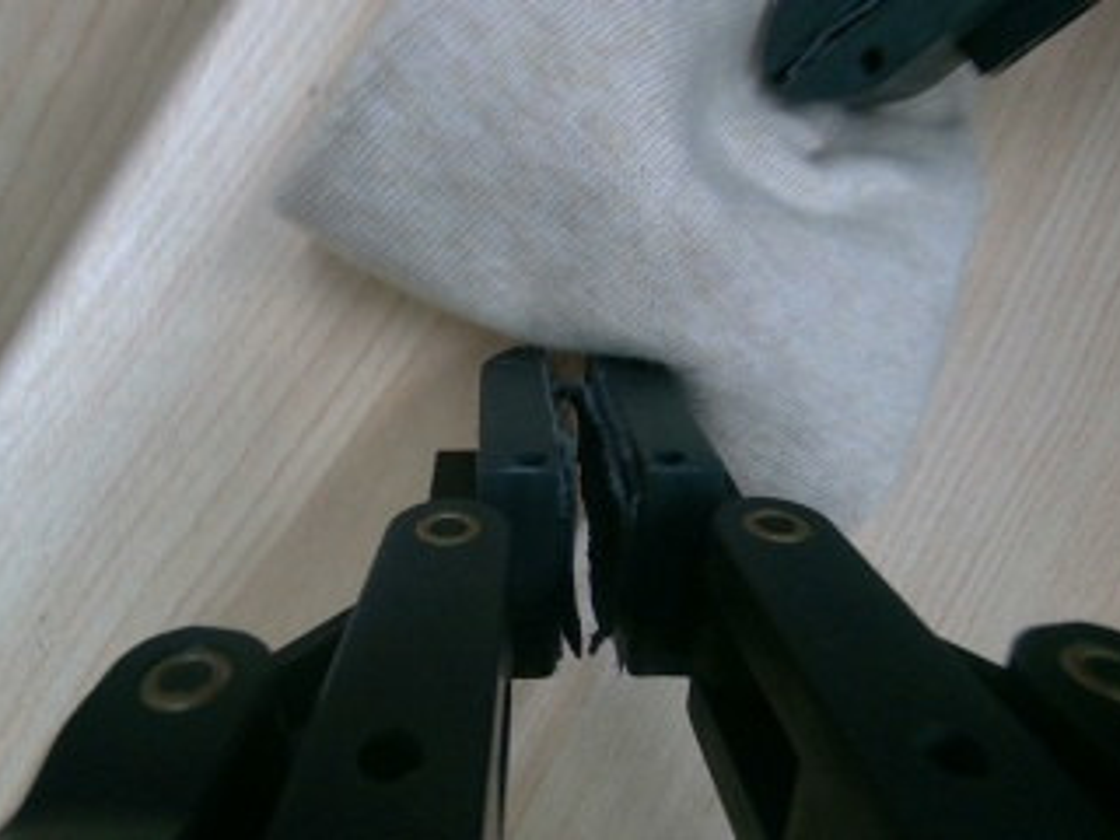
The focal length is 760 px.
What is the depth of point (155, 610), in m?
0.10
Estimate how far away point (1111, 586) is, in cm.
12.7
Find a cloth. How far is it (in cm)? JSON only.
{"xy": [558, 166], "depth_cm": 8.0}
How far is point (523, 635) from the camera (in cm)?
8.0
